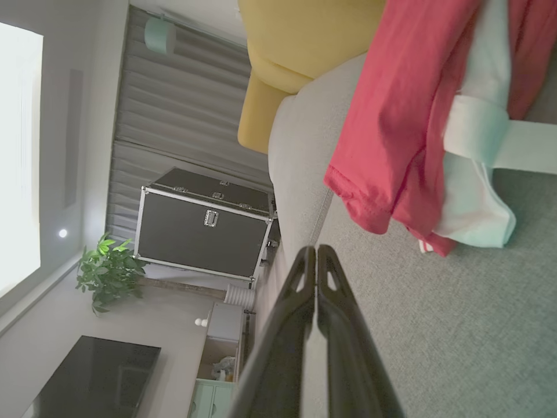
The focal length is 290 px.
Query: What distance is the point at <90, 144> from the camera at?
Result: Around 361.1 centimeters.
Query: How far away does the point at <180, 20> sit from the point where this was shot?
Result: Around 320.9 centimeters.
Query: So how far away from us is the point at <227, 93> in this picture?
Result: Around 352.3 centimeters.
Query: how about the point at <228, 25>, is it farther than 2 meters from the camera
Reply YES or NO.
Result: YES.
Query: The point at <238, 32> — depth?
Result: Around 275.1 centimeters.
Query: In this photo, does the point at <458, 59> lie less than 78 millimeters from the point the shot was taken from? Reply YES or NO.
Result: NO.
